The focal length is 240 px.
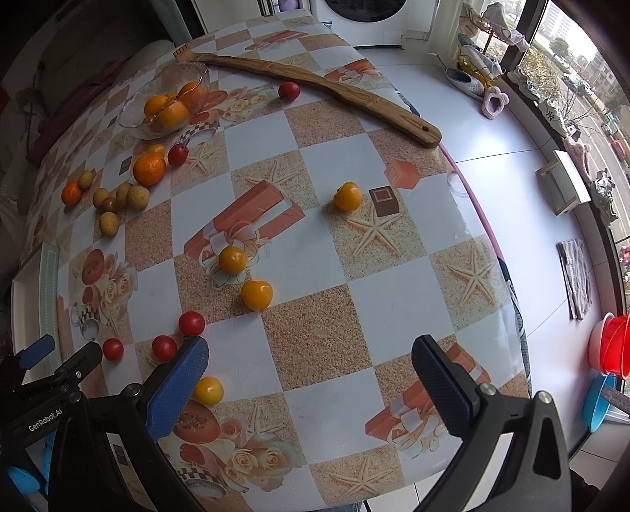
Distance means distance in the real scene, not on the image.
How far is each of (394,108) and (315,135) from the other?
86 mm

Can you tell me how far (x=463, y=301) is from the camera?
0.504ft

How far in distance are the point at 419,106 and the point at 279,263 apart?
1.141 metres

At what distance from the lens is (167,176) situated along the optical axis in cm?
20.8

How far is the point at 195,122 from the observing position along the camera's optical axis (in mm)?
224

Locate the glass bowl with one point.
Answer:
[165,102]

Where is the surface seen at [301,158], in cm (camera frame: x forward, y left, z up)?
(19.6, 0.7, 9.6)

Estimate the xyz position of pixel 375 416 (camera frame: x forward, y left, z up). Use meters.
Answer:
(0.143, -0.047, -0.103)

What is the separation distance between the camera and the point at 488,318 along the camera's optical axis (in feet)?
0.483

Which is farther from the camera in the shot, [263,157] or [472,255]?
[263,157]

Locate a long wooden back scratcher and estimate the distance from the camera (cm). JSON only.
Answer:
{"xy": [315, 85], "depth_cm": 20.8}

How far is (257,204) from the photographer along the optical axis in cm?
18.9

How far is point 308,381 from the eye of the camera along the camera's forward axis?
6.14 inches

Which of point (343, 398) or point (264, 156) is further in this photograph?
point (264, 156)

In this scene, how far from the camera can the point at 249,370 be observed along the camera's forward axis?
16.1cm

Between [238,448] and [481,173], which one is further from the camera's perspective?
[481,173]

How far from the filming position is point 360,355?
15.7cm

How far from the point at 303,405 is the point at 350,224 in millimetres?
136

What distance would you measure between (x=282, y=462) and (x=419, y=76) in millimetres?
1552
